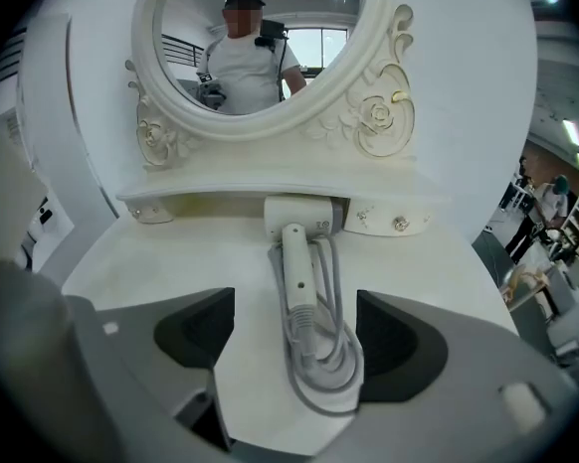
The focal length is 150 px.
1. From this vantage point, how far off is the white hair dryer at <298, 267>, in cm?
16.9 centimetres
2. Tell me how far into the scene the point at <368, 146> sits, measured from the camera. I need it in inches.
10.0 inches
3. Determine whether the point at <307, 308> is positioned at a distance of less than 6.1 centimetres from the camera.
no
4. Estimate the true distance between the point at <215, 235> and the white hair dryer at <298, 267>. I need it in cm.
19.6 centimetres
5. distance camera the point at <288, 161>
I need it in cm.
29.6 centimetres
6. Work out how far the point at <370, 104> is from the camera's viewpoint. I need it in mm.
201 millimetres
